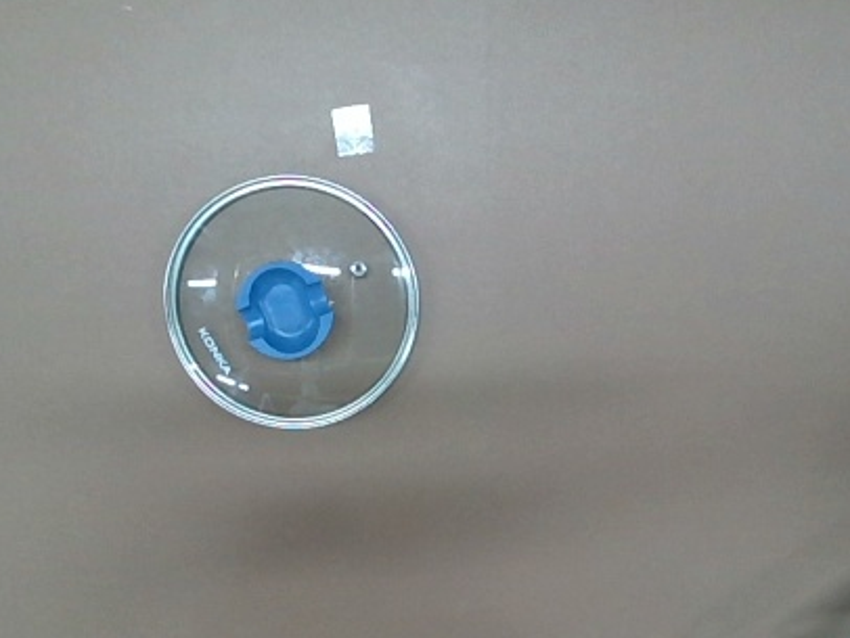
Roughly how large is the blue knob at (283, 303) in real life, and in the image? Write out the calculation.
True size: about 5.9 cm
Endpoints: (271, 265), (301, 356)
Size in pixels = sqrt((301 - 271)^2 + (356 - 265)^2) = 96 px
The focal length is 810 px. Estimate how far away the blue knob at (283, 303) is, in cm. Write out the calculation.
Depth = focal length * true size / size in pixels = 810 * 5.9 / 96 = 49.8 cm
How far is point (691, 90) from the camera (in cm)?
53.7
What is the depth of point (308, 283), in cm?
49.9
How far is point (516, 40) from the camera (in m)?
0.527
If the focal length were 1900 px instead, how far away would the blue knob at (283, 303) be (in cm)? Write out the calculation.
Depth = focal length * true size / size in pixels = 1900 * 5.9 / 96 = 116.8 cm
